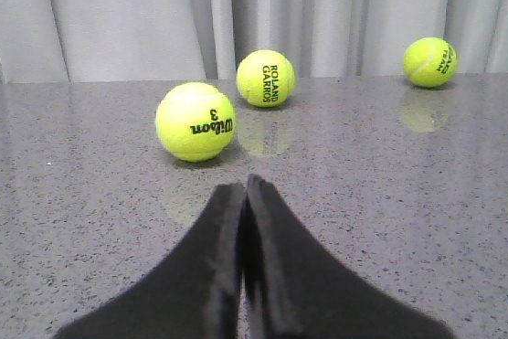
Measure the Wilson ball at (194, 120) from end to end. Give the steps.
True size ~ 6.7 cm
Edge pixels: (168, 150), (221, 92)
Apparent size = sqrt((221 - 168)**2 + (150 - 92)**2) = 79 px
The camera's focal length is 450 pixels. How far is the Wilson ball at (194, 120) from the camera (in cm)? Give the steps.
Distance = focal length * true size / apparent size = 450 * 6.7 / 79 = 38.2 cm
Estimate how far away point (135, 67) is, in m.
0.659
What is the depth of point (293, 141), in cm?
43.8
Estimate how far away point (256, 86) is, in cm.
50.4
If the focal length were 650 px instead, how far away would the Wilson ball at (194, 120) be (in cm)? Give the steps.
Distance = focal length * true size / apparent size = 650 * 6.7 / 79 = 55.1 cm
